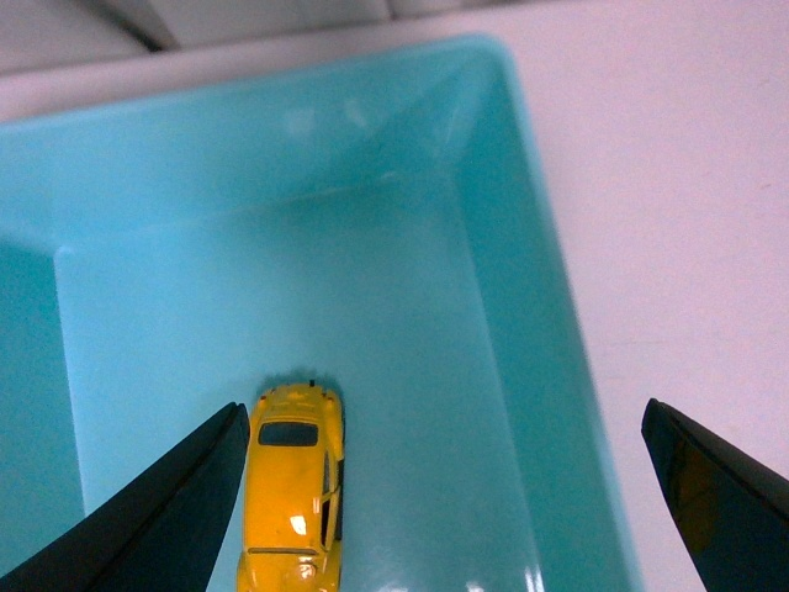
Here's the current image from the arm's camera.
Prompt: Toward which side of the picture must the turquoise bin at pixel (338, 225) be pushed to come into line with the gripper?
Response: right

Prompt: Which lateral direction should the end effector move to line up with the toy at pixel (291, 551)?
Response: left

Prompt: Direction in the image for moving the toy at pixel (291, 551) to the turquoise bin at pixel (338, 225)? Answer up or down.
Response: up

